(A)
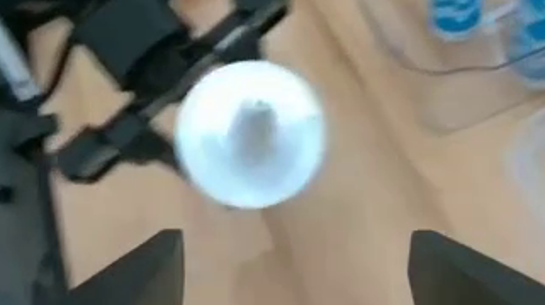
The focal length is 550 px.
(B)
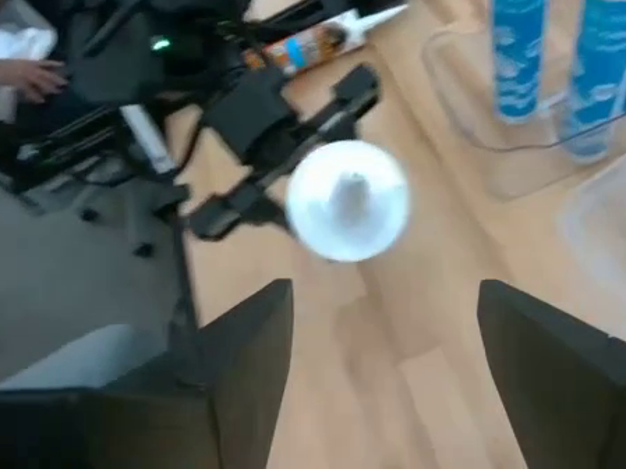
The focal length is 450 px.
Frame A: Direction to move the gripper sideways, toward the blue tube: right.
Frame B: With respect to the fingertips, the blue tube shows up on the right side of the frame.
